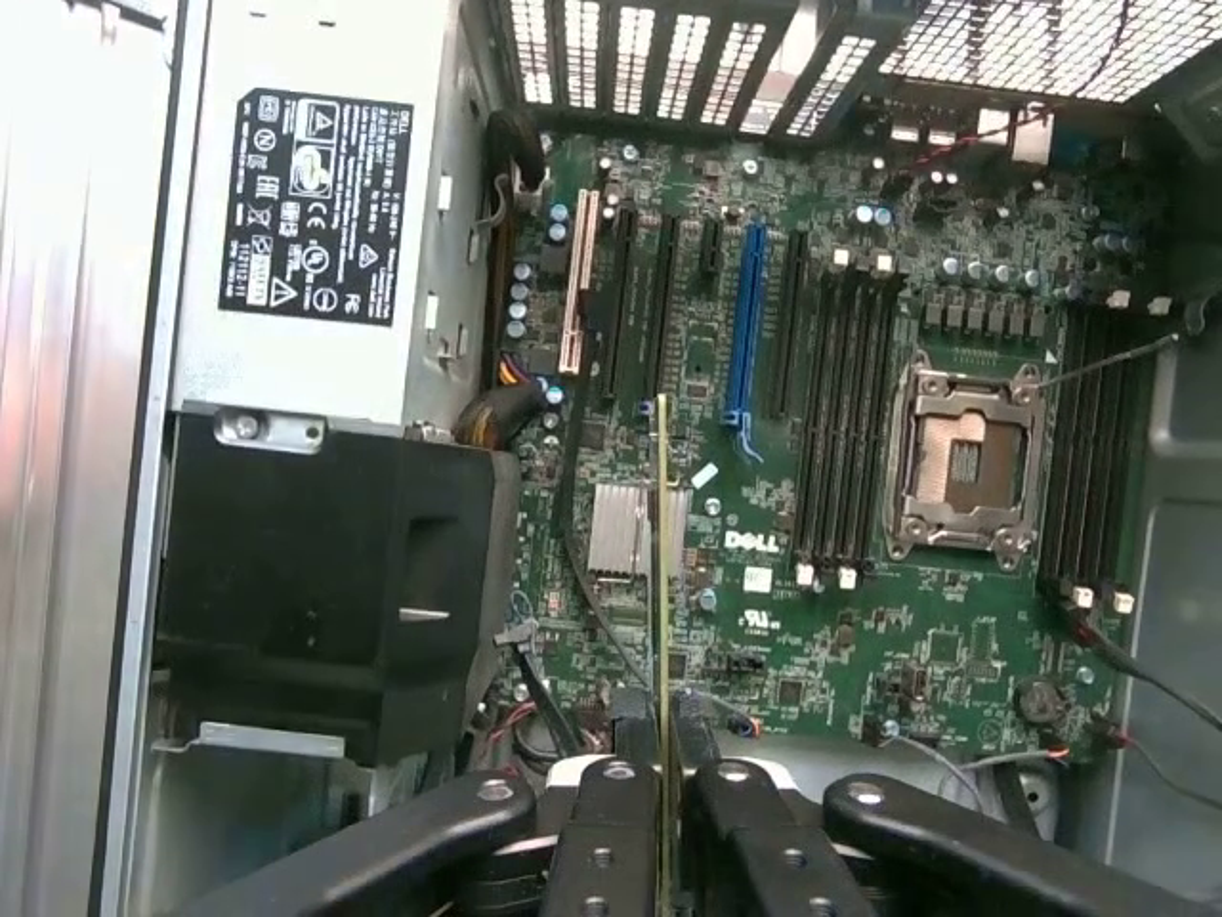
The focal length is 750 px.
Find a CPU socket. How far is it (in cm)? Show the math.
Pixel: (969, 430)
Edges: (959, 547), (972, 377)
Size in pixels = √((972 - 959)² + (547 - 377)²) = 170 px
Real size ≈ 8.3 cm
Distance = focal length × real size / size in pixels = 750 × 8.3 / 170 = 36.6 cm
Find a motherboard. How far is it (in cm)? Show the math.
Pixel: (854, 323)
Edges: (811, 734), (840, 150)
Size in pixels = √((840 - 811)² + (734 - 150)²) = 585 px
Real size ≈ 28.7 cm
Distance = focal length × real size / size in pixels = 750 × 28.7 / 585 = 36.8 cm
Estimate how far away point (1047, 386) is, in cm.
36.9
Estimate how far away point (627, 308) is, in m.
0.36
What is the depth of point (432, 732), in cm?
24.5
